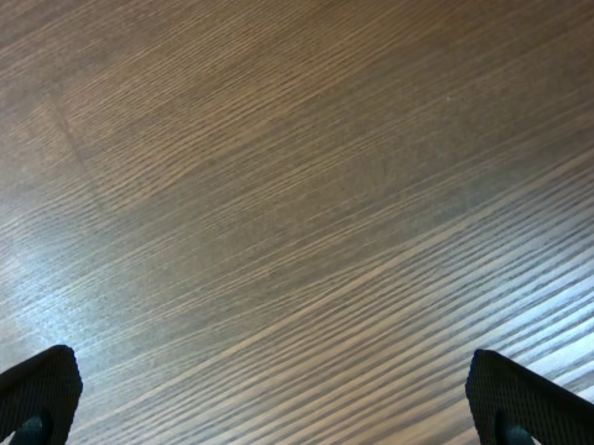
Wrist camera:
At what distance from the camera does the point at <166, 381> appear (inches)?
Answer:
11.0 in
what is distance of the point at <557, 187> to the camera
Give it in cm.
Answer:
27.6 cm
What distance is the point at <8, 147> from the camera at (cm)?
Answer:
27.5 cm
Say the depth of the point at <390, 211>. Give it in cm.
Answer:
27.6 cm
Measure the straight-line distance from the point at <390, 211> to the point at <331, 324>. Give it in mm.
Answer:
87 mm
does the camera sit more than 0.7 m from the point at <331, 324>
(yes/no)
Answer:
No
